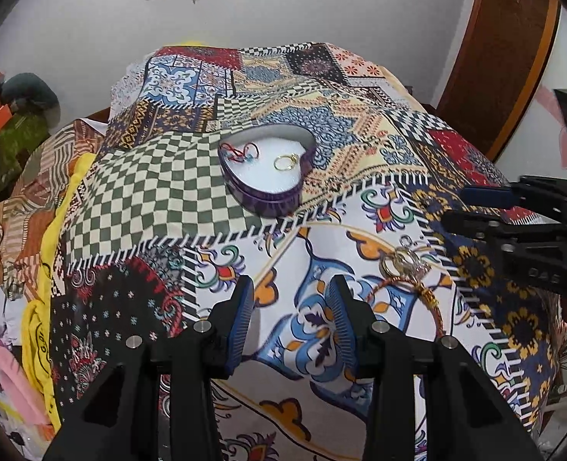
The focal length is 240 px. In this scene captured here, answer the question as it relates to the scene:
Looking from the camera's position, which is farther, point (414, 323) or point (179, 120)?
point (179, 120)

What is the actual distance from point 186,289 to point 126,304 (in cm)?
6.1

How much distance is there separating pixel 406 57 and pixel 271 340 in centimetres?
203.9

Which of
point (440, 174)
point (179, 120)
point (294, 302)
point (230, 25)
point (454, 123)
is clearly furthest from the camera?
point (454, 123)

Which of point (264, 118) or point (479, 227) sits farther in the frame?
point (264, 118)

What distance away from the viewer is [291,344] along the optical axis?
14.3 centimetres

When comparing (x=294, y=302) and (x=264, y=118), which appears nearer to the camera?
(x=294, y=302)

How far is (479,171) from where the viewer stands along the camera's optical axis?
0.25 metres

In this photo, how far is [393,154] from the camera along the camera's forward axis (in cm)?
22.6

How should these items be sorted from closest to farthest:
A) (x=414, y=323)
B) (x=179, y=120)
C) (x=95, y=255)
(x=414, y=323) → (x=95, y=255) → (x=179, y=120)

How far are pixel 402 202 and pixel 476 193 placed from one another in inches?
2.88

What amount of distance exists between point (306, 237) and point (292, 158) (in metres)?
0.08

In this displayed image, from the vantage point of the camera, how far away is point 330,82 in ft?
1.37

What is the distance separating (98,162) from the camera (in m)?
0.31

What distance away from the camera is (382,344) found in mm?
70

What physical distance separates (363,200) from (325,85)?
0.32 metres

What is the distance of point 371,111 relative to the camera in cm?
27.5

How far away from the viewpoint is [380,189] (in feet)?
0.62

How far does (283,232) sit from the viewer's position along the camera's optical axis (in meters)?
0.21

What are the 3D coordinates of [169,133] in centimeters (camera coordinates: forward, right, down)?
(28.8, -16.5, -13.6)

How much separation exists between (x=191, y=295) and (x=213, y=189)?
116mm

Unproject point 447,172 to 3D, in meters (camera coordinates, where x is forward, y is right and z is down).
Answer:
(0.233, 0.202, -0.070)

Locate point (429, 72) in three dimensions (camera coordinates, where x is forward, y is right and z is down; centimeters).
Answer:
(141.0, 126.0, -136.8)
